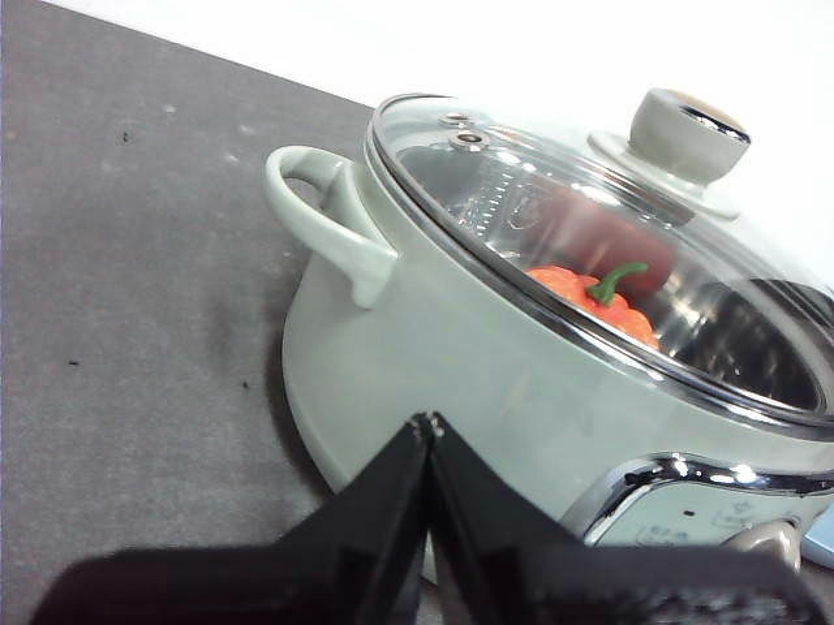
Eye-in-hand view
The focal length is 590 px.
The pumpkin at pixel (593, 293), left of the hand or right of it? right
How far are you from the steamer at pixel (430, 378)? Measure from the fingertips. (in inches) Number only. 2.4
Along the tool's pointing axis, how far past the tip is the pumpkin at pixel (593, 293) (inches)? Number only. 6.1
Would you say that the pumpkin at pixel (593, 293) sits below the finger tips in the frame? no
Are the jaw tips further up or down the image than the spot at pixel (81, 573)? up
